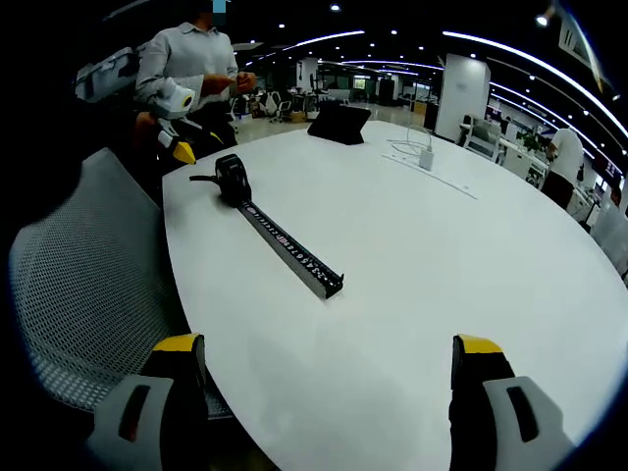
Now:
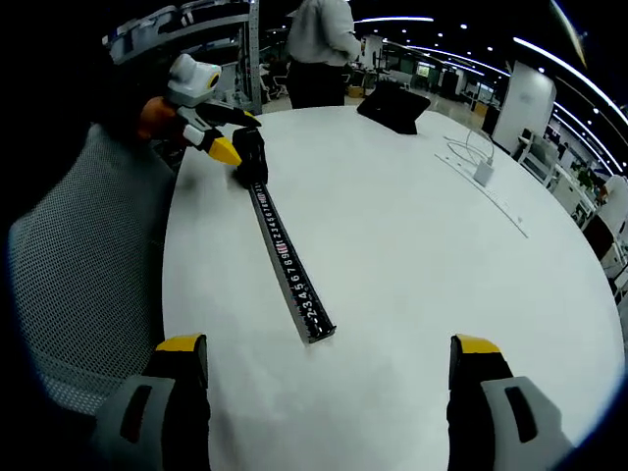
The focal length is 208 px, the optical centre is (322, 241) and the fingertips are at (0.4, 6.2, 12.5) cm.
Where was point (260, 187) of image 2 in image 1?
[247, 203]
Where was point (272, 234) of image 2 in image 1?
[271, 233]
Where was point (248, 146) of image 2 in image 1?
[233, 170]
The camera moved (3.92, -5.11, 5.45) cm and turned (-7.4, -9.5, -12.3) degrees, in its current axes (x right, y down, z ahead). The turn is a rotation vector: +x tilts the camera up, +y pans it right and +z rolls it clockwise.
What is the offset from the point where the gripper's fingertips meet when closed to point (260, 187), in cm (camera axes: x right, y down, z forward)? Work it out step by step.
Same point in image 1: (247, 203)
Lens distortion: small
Corrected for the turn = (247, 203) rotated by (7.4, 9.5, 12.3) degrees = (294, 165)
Parallax in x = 294 - 260 = 34 px
Pixels from centre = 294 - 322 = -28 px
Depth = (focal length * move right - pixels from centre * move ahead) / parallax = (208 * 3.92 - (-28) * 5.45) / 34 = (815.36 - (-152.6)) / 34 = 967.96 / 34 = 28.5 cm
Right of the camera ≈ -9.0 cm
Down from the camera ≈ -7.7 cm
Offset = (right, down, depth) - fingertips = (-9.0, -7.7, 28.5) - (0.4, 6.2, 12.5) = (-9.4, -13.9, 16.0) cm
If I closed now, would that point be between the fingertips? no
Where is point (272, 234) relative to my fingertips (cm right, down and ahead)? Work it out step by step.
Same point in image 1: (271, 233)
Lens distortion: small
Corrected for the turn = (271, 233) rotated by (7.4, 9.5, 12.3) degrees = (311, 200)
Parallax in x = 311 - 272 = 39 px
Pixels from centre = 311 - 322 = -11 px
Depth = (focal length * move right - pixels from centre * move ahead) / parallax = (208 * 3.92 - (-11) * 5.45) / 39 = (815.36 - (-59.95)) / 39 = 875.31 / 39 = 22.4 cm
Right of the camera = (x - centre x) * depth / focal length = (272 - 322) * 22.4 / 208 = -5.4 cm
Down from the camera = (y - centre y) * depth / focal length = (234 - 241) * 22.4 / 208 = -0.8 cm
Offset = (right, down, depth) - fingertips = (-5.4, -0.8, 22.4) - (0.4, 6.2, 12.5) = (-5.8, -7.0, 9.9) cm
If I closed now, would that point be between the fingertips? no
